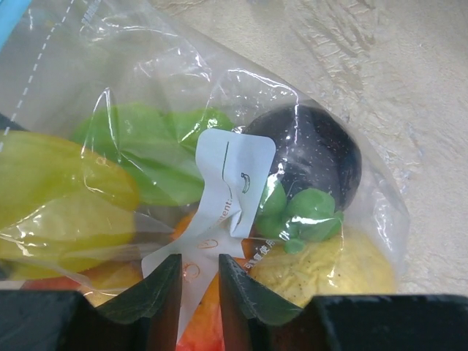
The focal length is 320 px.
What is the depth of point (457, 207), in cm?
22.2
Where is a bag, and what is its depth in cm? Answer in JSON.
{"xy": [140, 151], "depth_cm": 14.8}
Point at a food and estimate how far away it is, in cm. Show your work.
Pixel: (23, 201)
Endpoints: (8, 262), (44, 135)
Size in pixels = sqrt((44 - 8)^2 + (262 - 135)^2) = 132 px
Physical size: about 4.8 cm
Distance = focal length * physical size / size in pixels = 320 * 4.8 / 132 = 11.6 cm
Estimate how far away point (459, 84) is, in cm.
21.4
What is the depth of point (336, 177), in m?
0.14
